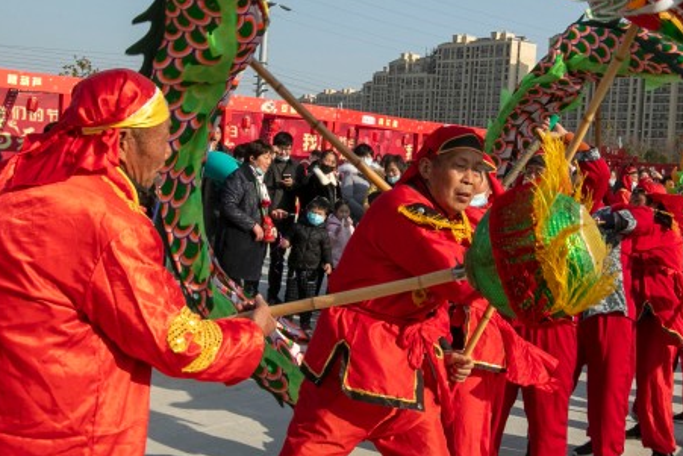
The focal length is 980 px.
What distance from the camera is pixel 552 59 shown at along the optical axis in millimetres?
5537

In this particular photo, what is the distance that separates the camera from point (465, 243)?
317cm

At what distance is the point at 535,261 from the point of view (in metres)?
2.47

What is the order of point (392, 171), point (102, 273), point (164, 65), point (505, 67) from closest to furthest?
point (102, 273)
point (164, 65)
point (392, 171)
point (505, 67)

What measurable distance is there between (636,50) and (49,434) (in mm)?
2918

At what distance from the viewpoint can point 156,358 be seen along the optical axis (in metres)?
2.11

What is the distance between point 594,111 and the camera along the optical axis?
11.8ft

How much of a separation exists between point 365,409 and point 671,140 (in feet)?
85.9

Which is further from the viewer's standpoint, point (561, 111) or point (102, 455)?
point (561, 111)

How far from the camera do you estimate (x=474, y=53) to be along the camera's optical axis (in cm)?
4781

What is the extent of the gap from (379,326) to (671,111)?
90.2 feet

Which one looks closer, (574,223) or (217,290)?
(574,223)

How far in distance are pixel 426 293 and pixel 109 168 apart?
119cm

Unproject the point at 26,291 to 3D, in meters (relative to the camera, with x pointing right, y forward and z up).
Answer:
(-0.64, 2.06, -0.13)

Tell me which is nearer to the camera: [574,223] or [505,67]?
[574,223]

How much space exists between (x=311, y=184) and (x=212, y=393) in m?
2.91

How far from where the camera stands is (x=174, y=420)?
5612 millimetres

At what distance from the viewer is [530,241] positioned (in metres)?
2.47

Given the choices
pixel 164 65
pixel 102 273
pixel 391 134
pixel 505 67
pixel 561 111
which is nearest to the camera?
pixel 102 273

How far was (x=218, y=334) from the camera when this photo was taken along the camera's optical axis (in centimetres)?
224

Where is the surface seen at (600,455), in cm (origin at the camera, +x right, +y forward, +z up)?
(120, 447, -105)

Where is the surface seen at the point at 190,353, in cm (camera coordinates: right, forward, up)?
(-32, 214, -27)

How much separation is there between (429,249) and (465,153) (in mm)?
383
